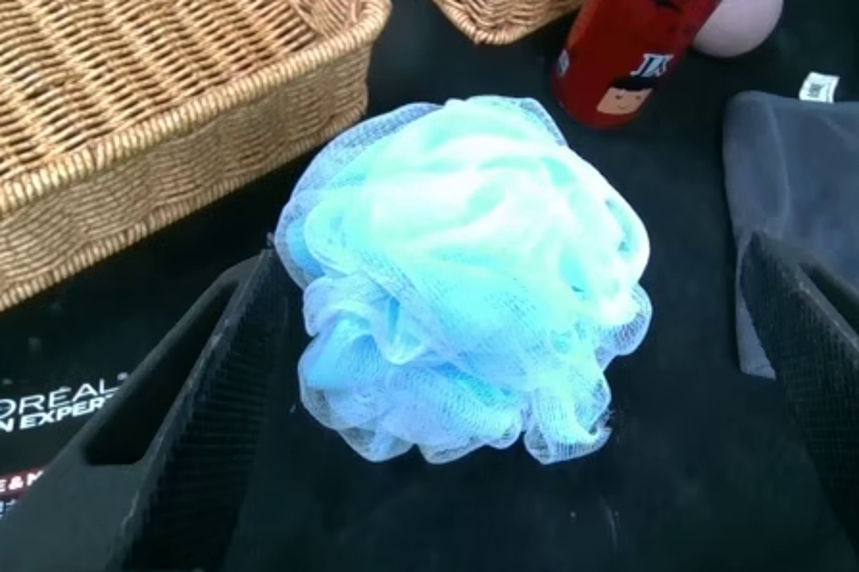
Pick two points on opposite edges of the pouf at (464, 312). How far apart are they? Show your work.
True size ≈ 12.9 cm
Endpoints: (464, 100), (464, 455)
Apparent size = 455 - 100 = 355 px
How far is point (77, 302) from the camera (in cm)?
25.6
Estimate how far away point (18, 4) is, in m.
0.291
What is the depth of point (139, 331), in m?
0.257
